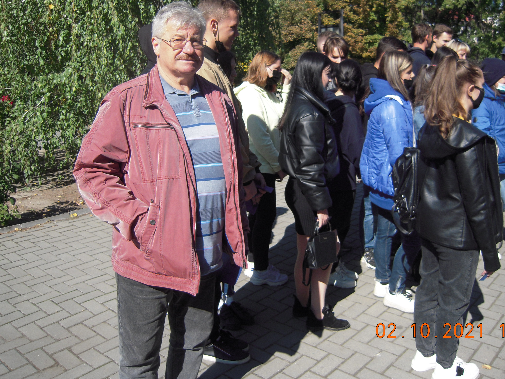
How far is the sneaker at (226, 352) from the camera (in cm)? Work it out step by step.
Edges: (204, 348), (250, 356)
True size across the line of sight ~ 25.1 cm
Size in pixels = sqrt((250 - 204)**2 + (356 - 348)**2) = 47 px
Focal length ~ 500 px
Distance from the camera = focal length * true size / size in pixels = 500 * 25.1 / 47 = 267.0 cm
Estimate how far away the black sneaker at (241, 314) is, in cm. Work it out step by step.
Edges: (233, 301), (250, 325)
True size across the line of sight ~ 18.5 cm
Size in pixels = sqrt((250 - 233)**2 + (325 - 301)**2) = 29 px
Distance from the camera = focal length * true size / size in pixels = 500 * 18.5 / 29 = 319.0 cm
